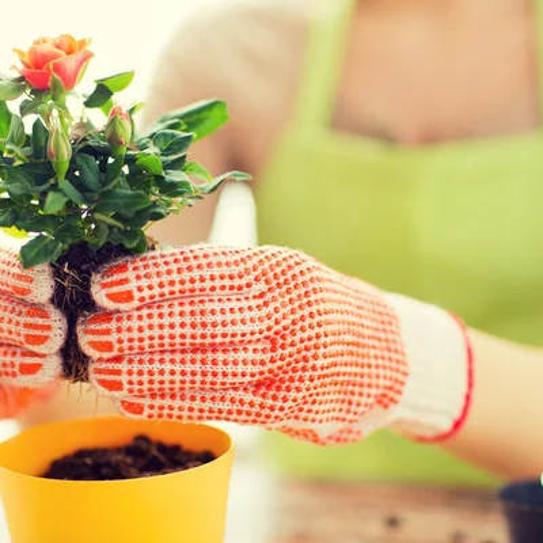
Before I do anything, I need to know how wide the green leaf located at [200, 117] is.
1.9 centimeters.

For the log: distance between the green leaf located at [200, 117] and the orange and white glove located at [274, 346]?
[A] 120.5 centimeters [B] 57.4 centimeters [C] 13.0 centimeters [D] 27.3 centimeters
[C] 13.0 centimeters

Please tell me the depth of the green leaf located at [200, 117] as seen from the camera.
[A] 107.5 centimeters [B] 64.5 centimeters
[B] 64.5 centimeters

